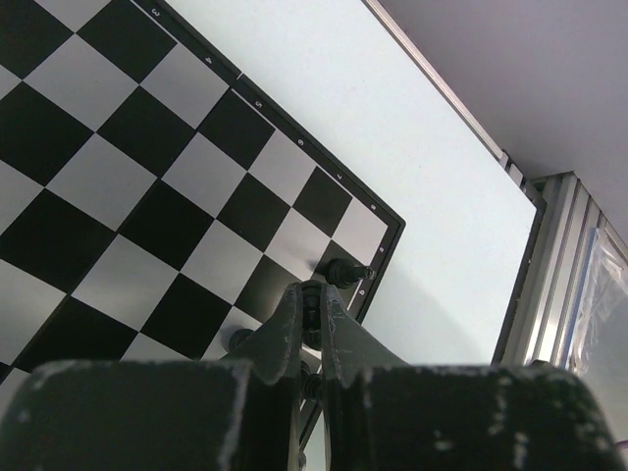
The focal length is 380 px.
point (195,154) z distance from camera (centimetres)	19
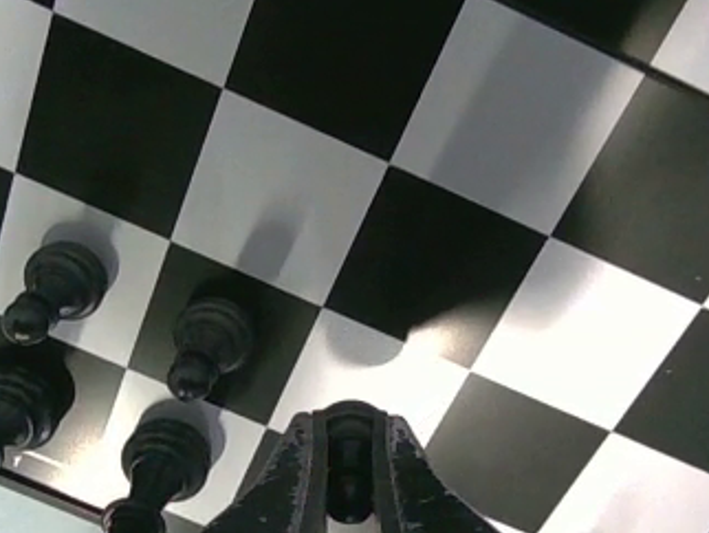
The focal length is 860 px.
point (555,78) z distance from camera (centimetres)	14
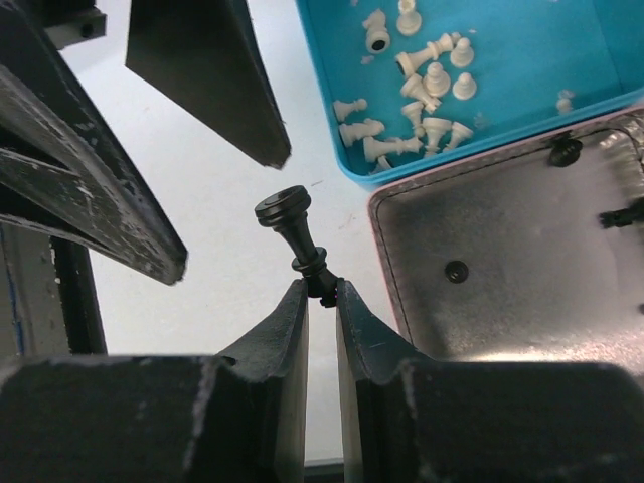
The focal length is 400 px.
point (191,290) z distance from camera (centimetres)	34
